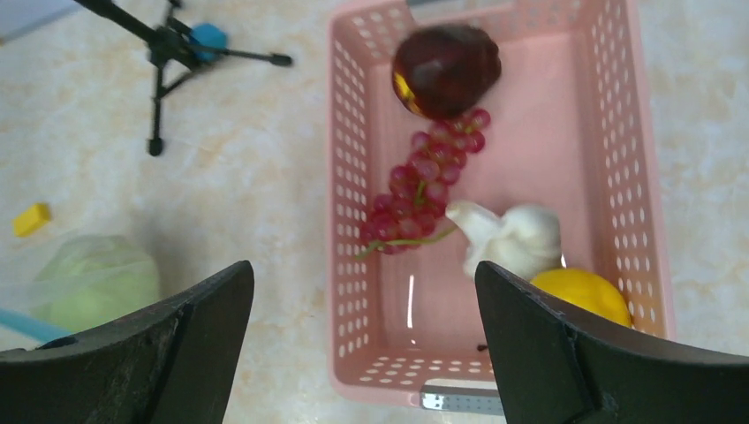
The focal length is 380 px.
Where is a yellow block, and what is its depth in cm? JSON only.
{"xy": [29, 221], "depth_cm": 48.5}
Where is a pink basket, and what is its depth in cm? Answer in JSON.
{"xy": [565, 159], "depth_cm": 31.2}
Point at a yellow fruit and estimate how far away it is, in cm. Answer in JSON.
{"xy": [576, 286], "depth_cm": 24.6}
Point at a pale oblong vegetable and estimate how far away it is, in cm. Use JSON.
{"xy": [516, 240], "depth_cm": 28.6}
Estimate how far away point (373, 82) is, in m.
0.366
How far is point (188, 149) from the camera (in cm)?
43.5
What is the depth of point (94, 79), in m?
0.497
